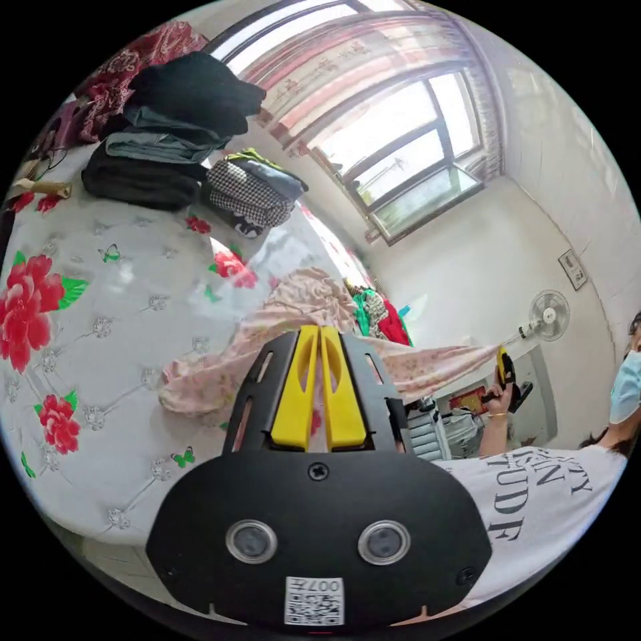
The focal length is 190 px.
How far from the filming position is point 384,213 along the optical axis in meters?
2.099

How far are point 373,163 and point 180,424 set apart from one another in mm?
2459

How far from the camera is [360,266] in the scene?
2.123m

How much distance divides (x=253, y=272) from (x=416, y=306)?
1.976 metres

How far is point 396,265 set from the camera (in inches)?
86.43

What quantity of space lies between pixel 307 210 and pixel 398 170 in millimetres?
1323

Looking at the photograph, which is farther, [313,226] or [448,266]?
[448,266]

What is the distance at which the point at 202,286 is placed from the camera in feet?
1.211

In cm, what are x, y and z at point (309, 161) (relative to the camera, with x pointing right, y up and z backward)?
(-11.0, 141.3, -123.7)

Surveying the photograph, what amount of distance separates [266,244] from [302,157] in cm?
121.5

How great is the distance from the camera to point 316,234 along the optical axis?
4.226 feet

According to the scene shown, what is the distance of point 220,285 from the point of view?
412mm

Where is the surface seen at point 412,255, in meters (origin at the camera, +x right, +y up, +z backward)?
(1.110, 0.883, -2.075)

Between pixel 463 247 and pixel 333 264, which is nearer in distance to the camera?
pixel 333 264

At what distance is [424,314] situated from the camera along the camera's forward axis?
1950mm

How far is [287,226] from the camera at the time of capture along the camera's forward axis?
0.933 metres

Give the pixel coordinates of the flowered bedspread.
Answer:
(99, 321)

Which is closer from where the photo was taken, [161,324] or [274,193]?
[161,324]
